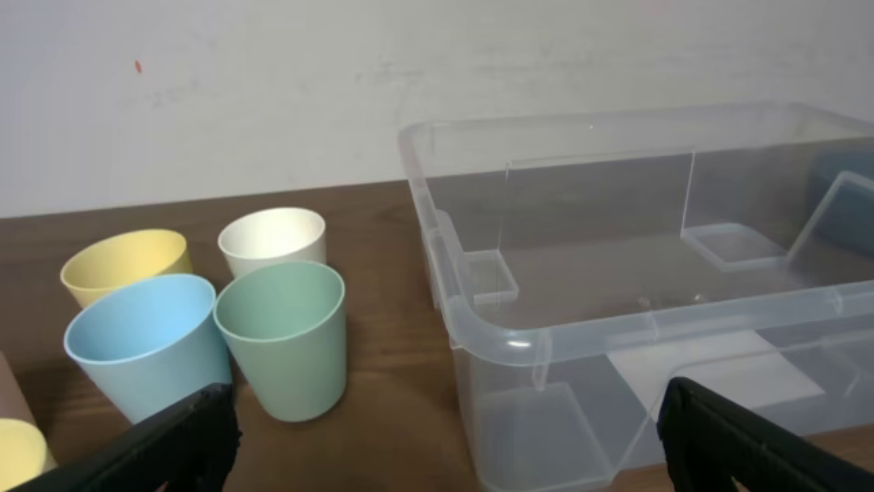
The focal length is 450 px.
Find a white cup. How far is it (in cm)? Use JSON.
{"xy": [275, 237], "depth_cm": 36.5}
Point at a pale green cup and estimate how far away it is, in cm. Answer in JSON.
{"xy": [280, 313], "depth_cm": 31.0}
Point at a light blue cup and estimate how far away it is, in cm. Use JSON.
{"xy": [150, 362], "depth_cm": 23.3}
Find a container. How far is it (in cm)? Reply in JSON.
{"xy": [647, 238], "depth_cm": 46.7}
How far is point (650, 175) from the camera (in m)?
0.446
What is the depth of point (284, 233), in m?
0.365
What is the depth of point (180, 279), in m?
0.284
